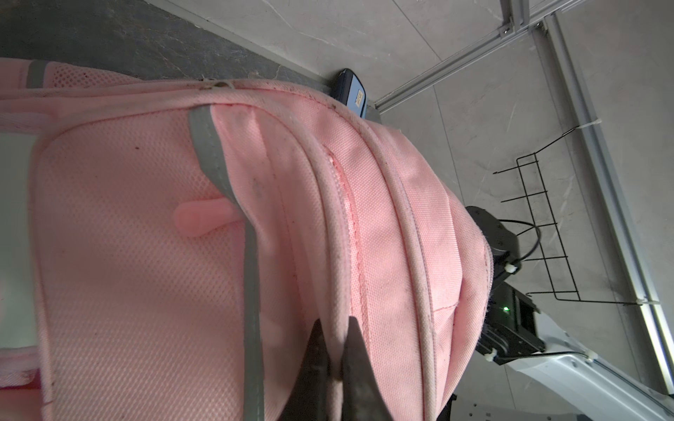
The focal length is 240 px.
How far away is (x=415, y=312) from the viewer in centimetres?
11.9

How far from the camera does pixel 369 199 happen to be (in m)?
0.116

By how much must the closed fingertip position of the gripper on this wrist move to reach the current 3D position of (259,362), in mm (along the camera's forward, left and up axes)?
(4, 31, -13)

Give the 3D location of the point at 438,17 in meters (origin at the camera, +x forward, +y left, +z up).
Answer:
(0.537, -0.234, 0.392)

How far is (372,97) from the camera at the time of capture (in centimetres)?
81.9

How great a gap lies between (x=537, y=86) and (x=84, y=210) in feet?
2.751

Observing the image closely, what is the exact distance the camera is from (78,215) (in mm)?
105

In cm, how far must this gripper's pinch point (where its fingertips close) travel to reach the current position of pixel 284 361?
2.5

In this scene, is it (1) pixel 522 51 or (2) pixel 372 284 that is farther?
(1) pixel 522 51

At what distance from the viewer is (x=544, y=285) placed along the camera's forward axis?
0.604 metres

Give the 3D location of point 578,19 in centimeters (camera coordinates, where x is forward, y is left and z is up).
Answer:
(54.1, -56.0, 38.9)

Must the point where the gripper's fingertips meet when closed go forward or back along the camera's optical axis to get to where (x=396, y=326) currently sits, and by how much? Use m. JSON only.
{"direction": "forward", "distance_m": 0.021}

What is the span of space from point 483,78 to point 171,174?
81.5 cm

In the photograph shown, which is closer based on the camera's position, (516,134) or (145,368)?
(145,368)

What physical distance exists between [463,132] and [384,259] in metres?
0.733

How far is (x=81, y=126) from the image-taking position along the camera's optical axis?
11.3 centimetres

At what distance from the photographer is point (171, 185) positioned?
0.352 ft

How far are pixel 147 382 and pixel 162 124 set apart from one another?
0.102 metres

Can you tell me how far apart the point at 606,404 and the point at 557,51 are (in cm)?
65.4

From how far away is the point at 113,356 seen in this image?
9.3 centimetres

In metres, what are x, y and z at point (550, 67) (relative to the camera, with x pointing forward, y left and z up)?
(0.576, -0.525, 0.304)

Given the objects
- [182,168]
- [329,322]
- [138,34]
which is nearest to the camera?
[329,322]

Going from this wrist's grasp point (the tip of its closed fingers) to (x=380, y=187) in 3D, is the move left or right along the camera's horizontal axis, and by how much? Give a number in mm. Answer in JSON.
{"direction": "right", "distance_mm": 23}

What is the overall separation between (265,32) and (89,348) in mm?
528

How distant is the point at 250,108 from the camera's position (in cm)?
10.6

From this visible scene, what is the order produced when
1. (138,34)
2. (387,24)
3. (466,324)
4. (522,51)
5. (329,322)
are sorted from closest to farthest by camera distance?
1. (329,322)
2. (466,324)
3. (138,34)
4. (387,24)
5. (522,51)

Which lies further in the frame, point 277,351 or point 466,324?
point 466,324
